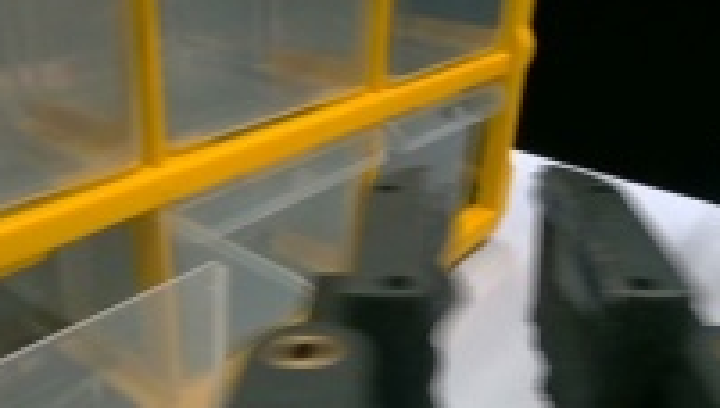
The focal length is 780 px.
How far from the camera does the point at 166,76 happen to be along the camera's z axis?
0.839ft

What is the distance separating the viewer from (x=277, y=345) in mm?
78

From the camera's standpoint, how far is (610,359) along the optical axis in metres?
0.080

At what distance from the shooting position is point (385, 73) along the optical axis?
0.351 metres

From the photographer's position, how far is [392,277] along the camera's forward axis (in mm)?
88

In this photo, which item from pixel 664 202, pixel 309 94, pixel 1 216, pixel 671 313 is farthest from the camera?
pixel 664 202

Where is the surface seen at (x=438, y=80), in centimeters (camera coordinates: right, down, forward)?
(3.9, -5.9, 38.1)

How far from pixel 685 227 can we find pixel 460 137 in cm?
19.5

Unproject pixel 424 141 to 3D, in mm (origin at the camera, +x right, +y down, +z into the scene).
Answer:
(32, -29, 375)

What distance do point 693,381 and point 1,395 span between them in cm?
17.7

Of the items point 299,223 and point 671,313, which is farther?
point 299,223

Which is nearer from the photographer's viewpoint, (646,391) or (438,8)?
(646,391)

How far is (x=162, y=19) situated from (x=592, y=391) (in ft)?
0.661

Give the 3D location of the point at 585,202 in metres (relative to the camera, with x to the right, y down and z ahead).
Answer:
(0.030, 0.000, 0.100)

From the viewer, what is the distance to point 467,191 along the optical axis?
46.5cm

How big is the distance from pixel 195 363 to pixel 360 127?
13.3cm

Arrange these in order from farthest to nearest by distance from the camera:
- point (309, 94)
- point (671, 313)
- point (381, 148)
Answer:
point (381, 148), point (309, 94), point (671, 313)

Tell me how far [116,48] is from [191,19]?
29 millimetres

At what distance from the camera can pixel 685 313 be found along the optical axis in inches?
3.11

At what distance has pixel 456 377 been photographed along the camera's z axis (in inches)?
14.19

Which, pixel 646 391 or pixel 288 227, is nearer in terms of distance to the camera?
pixel 646 391

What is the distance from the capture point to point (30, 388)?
8.06 inches
